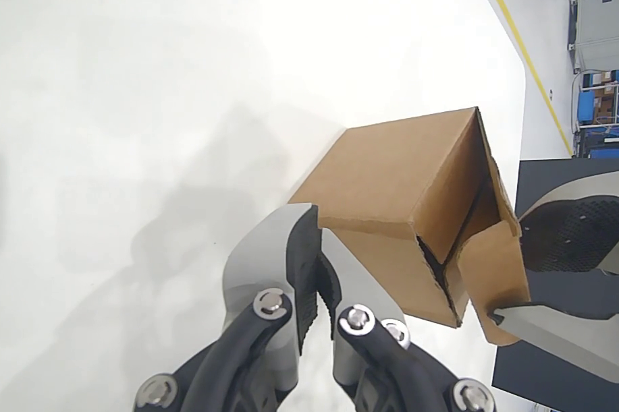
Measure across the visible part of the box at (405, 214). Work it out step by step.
Real size ≈ 10.8 cm
Opposite edges: (389, 121), (423, 318)
Size in pixels = √((423 - 389)² + (318 - 121)²) = 200 px
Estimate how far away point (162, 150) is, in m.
0.13
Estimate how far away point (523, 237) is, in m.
0.14
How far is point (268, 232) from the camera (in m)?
0.09
